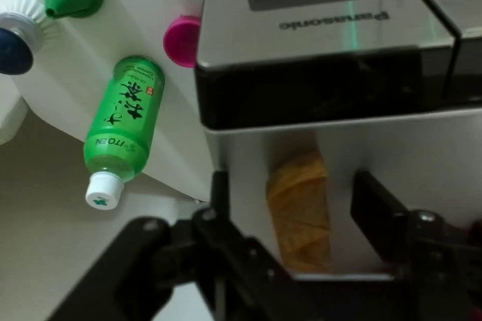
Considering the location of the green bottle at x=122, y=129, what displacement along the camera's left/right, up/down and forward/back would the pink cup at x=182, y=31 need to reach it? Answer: 5.9 centimeters to the left / 11.3 centimeters down / 3.4 centimeters back
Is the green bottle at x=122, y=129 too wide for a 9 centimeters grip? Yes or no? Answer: no
